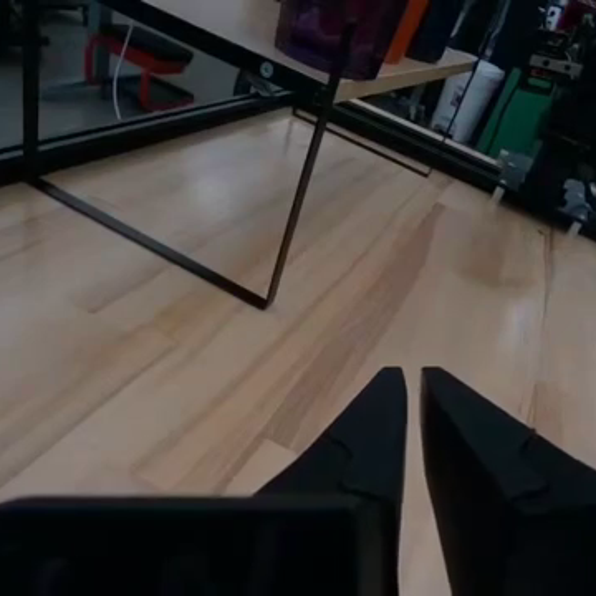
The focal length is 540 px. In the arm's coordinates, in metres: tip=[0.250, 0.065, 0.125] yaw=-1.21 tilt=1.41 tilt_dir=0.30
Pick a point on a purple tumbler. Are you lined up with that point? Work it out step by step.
Purple tumbler: at (302, 40)
Where the gripper would land if it went straight down: below the image
Error right in the image: about -0.060 m
Error up in the image: about 0.237 m
Image right, in the arm's axes = (cos(yaw), sin(yaw)) = (cos(-1.21), sin(-1.21)) = (0.353, -0.936)
Image up, in the arm's axes = (-sin(yaw), cos(yaw)) = (0.936, 0.353)
Move = error right * image right + error up * image up = -0.060 * (0.353, -0.936) + 0.237 * (0.936, 0.353) = (0.201, 0.140) m
Target = tip + move = (0.250, 0.065) + (0.201, 0.140) = (0.451, 0.205) m
Length of the move = sqrt(0.201^2 + 0.140^2) = 0.245 m
Lined up (within 0.02 m)? 0.245 >= 0.02, so no
